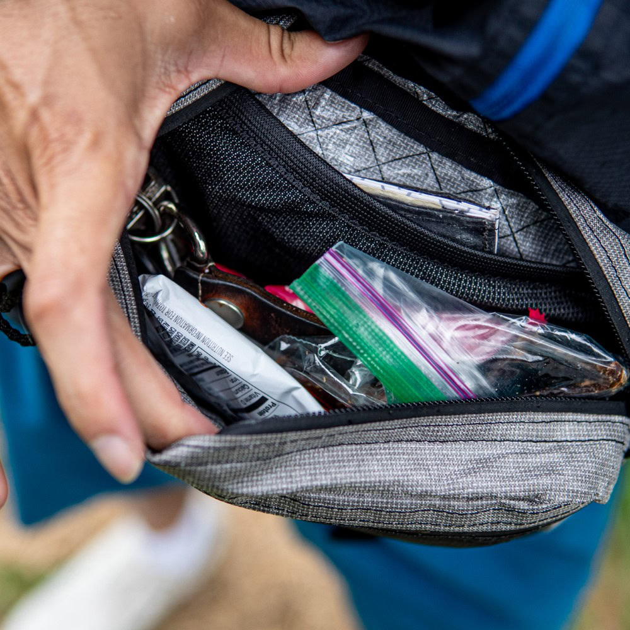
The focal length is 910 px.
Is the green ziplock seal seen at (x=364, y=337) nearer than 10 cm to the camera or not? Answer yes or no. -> No.
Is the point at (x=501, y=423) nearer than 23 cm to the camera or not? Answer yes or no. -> No.
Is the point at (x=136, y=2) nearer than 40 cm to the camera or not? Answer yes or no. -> Yes.
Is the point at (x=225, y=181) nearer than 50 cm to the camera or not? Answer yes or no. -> Yes.
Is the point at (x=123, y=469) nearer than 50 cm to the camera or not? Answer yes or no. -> Yes.
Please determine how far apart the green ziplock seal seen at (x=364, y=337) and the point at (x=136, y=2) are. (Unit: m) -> 0.132 m.
